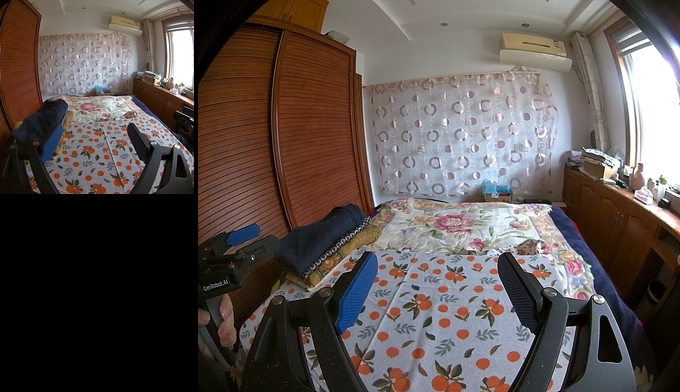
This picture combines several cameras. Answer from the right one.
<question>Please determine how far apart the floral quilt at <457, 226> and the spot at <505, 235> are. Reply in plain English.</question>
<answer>The Euclidean distance from the floral quilt at <457, 226> to the spot at <505, 235> measures 30.4 centimetres.</answer>
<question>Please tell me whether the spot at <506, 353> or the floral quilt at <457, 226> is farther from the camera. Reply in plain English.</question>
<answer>Depth comparison of the spot at <506, 353> and the floral quilt at <457, 226>: the farther is the floral quilt at <457, 226>.</answer>
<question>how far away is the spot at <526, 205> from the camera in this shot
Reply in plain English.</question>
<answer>The z-distance from the camera to the spot at <526, 205> is 134.4 centimetres.</answer>
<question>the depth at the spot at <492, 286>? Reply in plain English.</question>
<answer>The distance from the camera to the spot at <492, 286> is 33.9 centimetres.</answer>
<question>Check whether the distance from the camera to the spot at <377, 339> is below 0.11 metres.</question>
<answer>no</answer>
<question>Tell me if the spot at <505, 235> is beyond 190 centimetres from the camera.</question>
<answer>no</answer>
